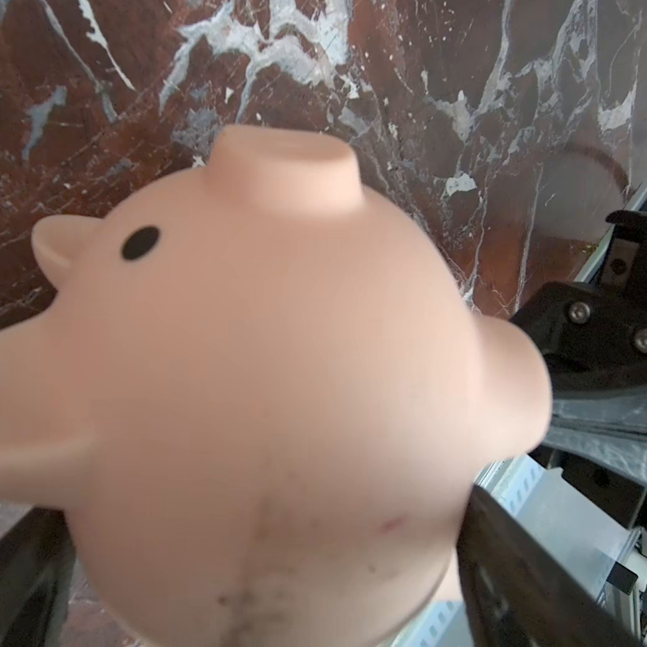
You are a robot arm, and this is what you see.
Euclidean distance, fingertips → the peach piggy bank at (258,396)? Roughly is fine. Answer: approx. 2 in
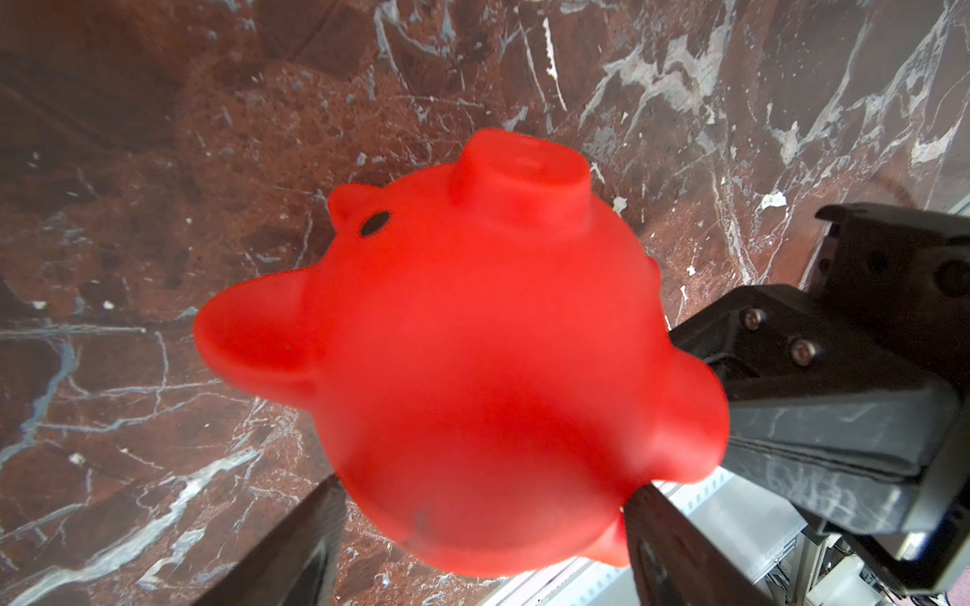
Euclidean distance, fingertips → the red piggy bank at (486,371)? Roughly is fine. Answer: approx. 2 in
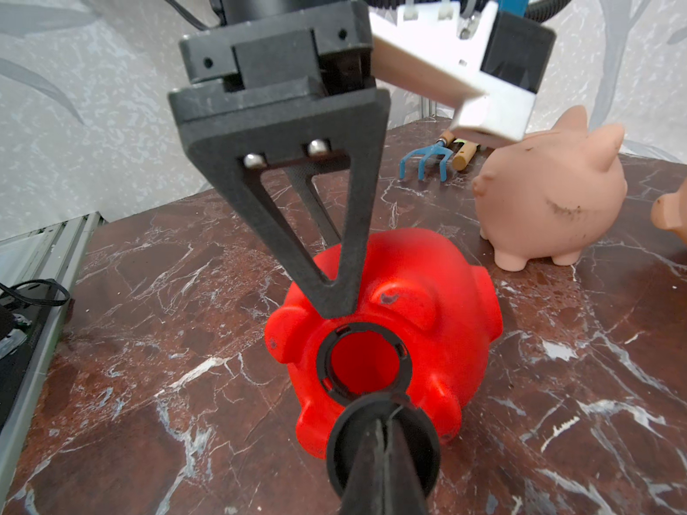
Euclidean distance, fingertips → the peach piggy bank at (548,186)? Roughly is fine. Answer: approx. 8 in
